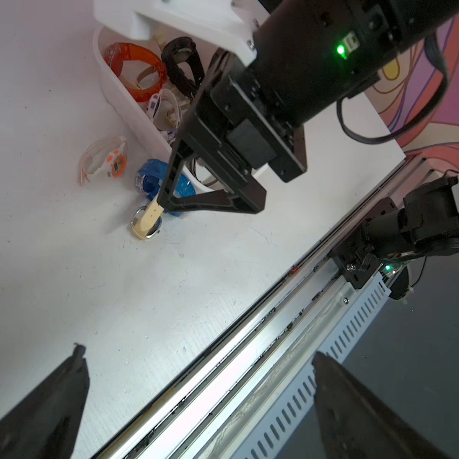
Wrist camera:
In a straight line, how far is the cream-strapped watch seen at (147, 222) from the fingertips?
Around 0.185 m to the cream-strapped watch seen at (147, 222).
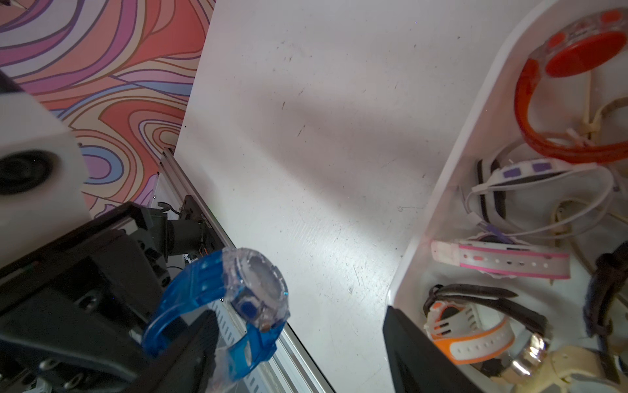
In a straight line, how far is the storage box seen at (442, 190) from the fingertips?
Around 0.135 m to the storage box seen at (442, 190).
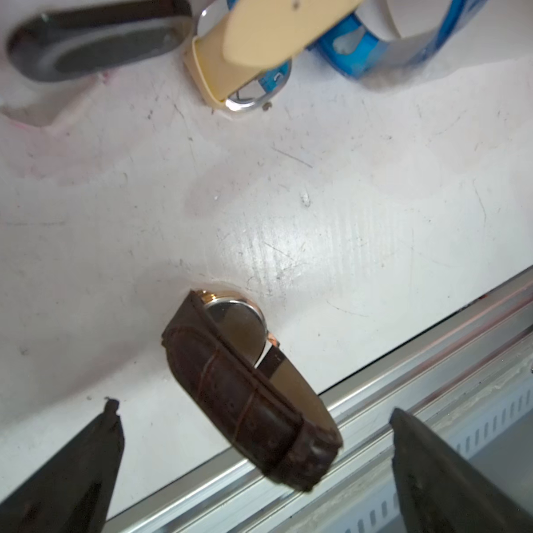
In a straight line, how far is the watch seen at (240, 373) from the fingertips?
Around 0.020 m to the watch seen at (240, 373).
